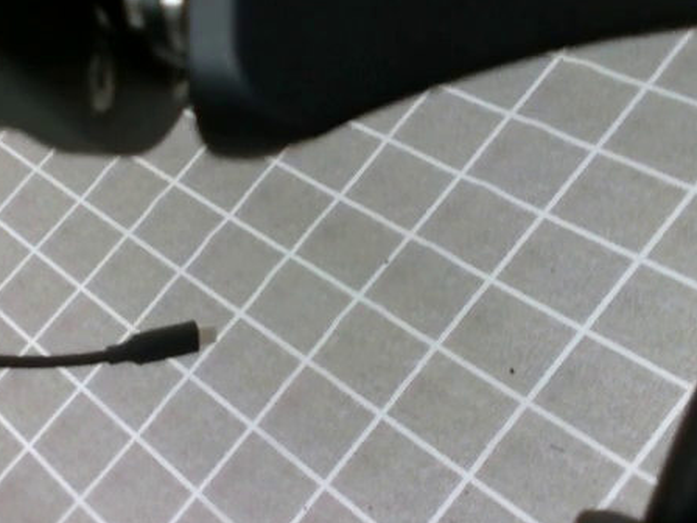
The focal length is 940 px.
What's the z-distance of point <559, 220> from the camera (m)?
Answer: 0.478 meters
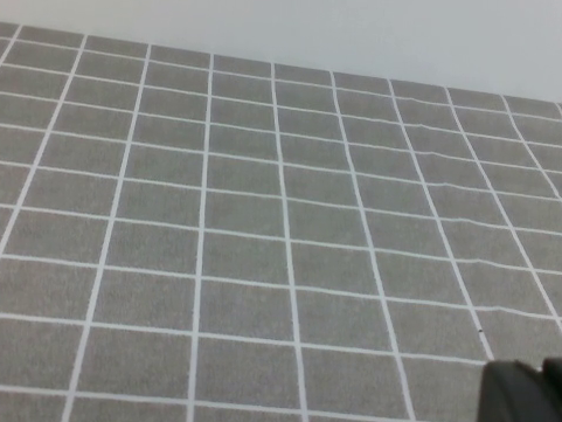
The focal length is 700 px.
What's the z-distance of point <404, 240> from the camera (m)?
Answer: 0.402 meters
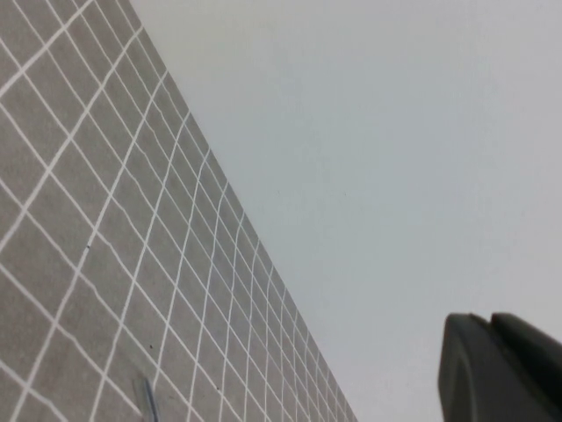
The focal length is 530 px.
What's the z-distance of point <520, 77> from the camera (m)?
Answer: 0.533 meters
